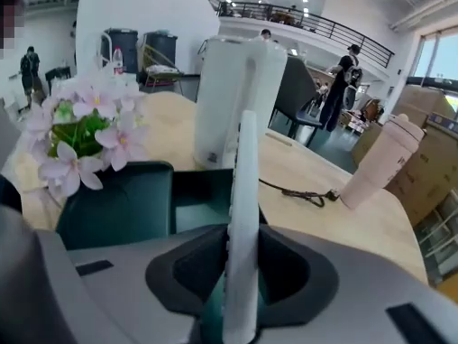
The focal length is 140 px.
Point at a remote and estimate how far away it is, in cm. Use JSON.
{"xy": [242, 190], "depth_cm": 10.8}
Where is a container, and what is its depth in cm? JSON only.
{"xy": [127, 199], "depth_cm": 13.2}
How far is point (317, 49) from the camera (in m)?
3.881
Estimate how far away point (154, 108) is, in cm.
51.9
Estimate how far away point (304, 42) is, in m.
3.932
